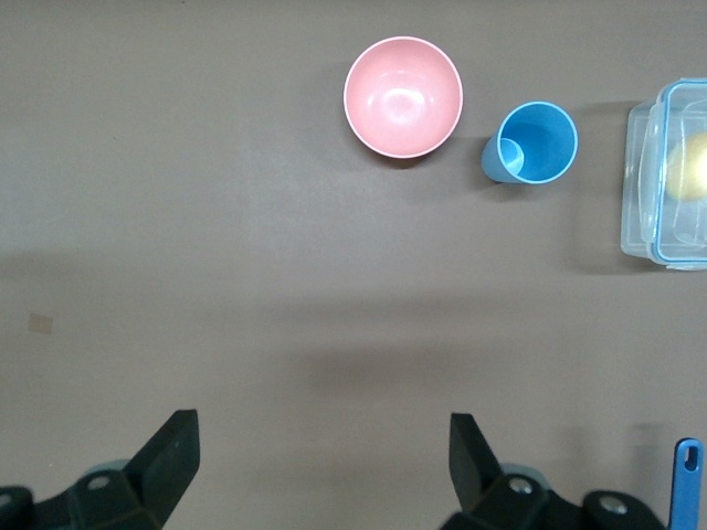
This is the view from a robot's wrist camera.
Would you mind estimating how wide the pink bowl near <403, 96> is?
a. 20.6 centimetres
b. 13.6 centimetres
b
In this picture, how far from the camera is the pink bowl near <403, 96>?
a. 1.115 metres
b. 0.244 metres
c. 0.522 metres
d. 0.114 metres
c
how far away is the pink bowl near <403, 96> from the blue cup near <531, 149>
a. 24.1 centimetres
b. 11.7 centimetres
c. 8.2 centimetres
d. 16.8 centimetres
d
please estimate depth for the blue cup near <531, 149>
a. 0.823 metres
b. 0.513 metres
b
